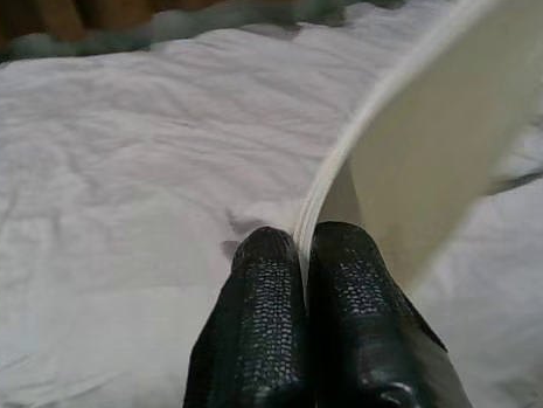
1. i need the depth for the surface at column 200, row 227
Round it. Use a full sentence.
In camera coordinates, the surface at column 200, row 227 has a depth of 61 centimeters.
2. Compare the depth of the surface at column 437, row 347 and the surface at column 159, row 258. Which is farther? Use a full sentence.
In terms of distance to the camera, between the surface at column 437, row 347 and the surface at column 159, row 258 the larger belongs to the surface at column 159, row 258.
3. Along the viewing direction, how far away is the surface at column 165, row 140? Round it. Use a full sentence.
By my estimate, the surface at column 165, row 140 is 81 centimeters from the camera.
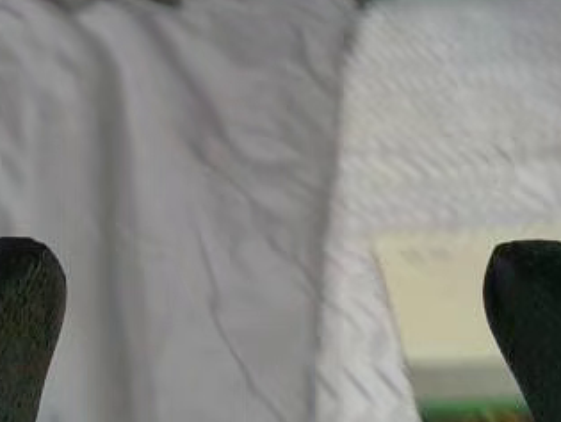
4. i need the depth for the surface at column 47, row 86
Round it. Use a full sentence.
In camera coordinates, the surface at column 47, row 86 has a depth of 85 centimeters.
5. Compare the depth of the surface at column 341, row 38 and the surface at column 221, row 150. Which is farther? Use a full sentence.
In terms of distance to the camera, between the surface at column 341, row 38 and the surface at column 221, row 150 the larger belongs to the surface at column 341, row 38.
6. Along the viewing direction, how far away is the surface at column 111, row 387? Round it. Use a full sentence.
By my estimate, the surface at column 111, row 387 is 47 centimeters from the camera.
